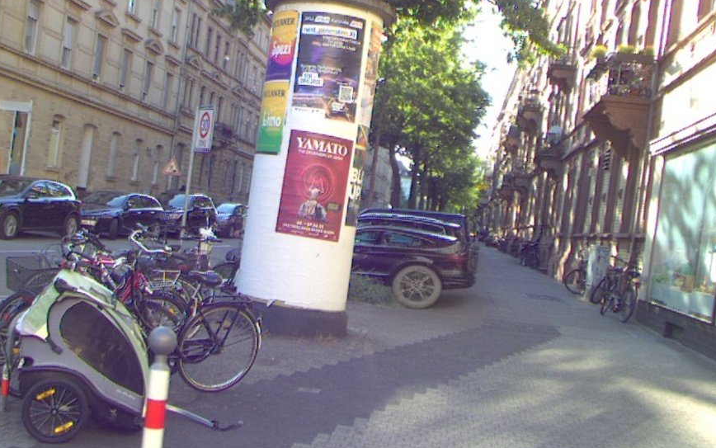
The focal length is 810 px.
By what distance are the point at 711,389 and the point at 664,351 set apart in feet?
11.0

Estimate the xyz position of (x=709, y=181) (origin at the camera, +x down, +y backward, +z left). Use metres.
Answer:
(-0.75, -15.56, -6.39)

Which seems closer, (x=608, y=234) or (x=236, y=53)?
(x=608, y=234)

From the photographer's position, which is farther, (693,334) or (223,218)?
(223,218)

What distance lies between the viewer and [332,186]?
9.81 m

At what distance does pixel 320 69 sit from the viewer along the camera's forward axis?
9.68m

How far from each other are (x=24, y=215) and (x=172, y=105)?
25.9 meters

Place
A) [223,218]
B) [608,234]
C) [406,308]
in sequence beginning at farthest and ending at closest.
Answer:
[223,218] > [608,234] > [406,308]

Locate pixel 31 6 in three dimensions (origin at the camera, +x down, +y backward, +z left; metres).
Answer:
(-7.73, -29.04, 12.05)

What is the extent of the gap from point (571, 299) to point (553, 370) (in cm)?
1217

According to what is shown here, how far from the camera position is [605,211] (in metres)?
22.9

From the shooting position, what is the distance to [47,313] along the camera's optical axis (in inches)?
188

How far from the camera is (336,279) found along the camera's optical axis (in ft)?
32.7

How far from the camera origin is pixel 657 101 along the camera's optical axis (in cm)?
1775

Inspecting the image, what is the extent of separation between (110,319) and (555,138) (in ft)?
102

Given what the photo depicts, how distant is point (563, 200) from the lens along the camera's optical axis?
102 ft

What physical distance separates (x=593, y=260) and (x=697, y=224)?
553cm

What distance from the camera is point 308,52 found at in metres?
9.72

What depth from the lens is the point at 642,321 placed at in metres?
16.1

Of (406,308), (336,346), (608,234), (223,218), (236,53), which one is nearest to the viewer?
(336,346)

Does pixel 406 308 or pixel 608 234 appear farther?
pixel 608 234

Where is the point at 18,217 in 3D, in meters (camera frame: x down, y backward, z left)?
(-0.16, -18.85, 8.14)

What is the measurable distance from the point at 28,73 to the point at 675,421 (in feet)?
89.7
